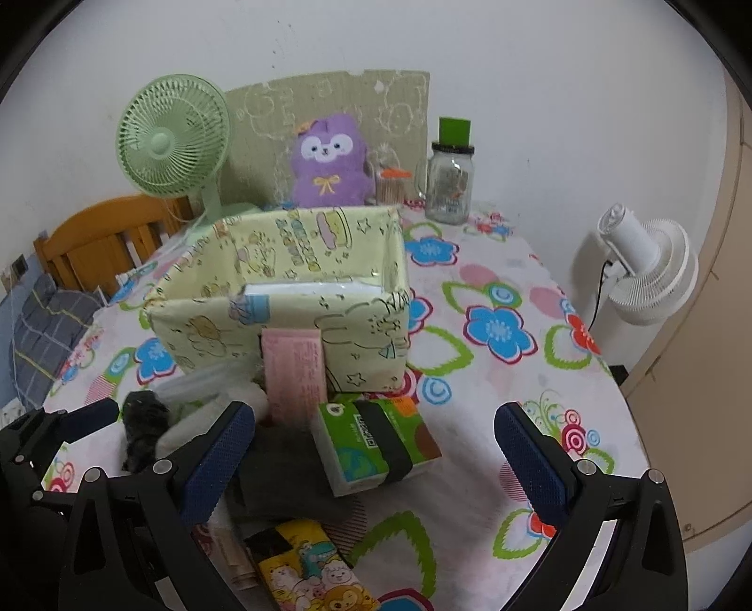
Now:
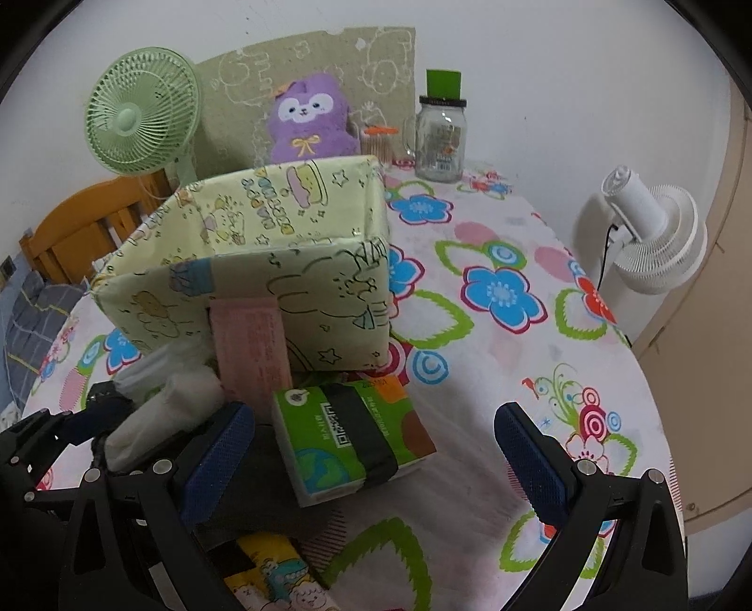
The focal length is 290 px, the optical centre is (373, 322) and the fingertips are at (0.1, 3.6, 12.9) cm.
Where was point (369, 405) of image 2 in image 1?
[390, 418]
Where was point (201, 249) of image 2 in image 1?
[234, 278]
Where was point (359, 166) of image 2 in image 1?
[381, 216]
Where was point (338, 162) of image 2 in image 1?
[362, 211]
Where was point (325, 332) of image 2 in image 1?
[355, 359]
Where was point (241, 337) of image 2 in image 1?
[289, 361]
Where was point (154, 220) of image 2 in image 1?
[197, 249]
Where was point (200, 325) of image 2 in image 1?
[249, 348]
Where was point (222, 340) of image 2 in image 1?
[271, 362]
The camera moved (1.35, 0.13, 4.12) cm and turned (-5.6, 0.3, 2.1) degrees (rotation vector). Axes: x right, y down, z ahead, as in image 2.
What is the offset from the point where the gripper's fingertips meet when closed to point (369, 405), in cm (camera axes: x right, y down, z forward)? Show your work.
Same point in image 1: (390, 418)
Lens distortion: small
Without the rotation = (390, 418) rotated by (5.6, -0.3, -2.1) degrees = (391, 387)
Disparity in x = 391 − 369 = 22 px
Pixels from centre = 391 − 373 = 18 px
Depth = (focal length × move right − pixels from centre × move ahead) ÷ disparity = (290 × 1.35 − 18 × 4.12) ÷ 22 = (391.5 − 74.16) ÷ 22 = 317.34 ÷ 22 = 14.4 cm
Right of the camera = (x − centre x) × depth ÷ focal length = (369 − 373) × 14.4 ÷ 290 = -0.2 cm
Down from the camera = (y − centre y) × depth ÷ focal length = (405 − 322) × 14.4 ÷ 290 = 4.1 cm
Offset = (right, down, depth) − fingertips = (-0.2, 4.1, 14.4) − (0.1, 3.6, 12.9) = (-0.3, 0.5, 1.5) cm
Would closing now pinch that exact spot? maybe
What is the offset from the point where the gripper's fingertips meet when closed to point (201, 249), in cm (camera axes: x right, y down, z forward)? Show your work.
Same point in image 1: (234, 278)
Lens distortion: too large to triangulate
Depth ≈ 25.2 cm
Right of the camera ≈ -17.6 cm
Down from the camera ≈ -7.4 cm
Offset = (right, down, depth) − fingertips = (-17.6, -7.4, 25.2) − (0.1, 3.6, 12.9) = (-17.7, -11.0, 12.3) cm
Would closing now pinch that exact spot? no
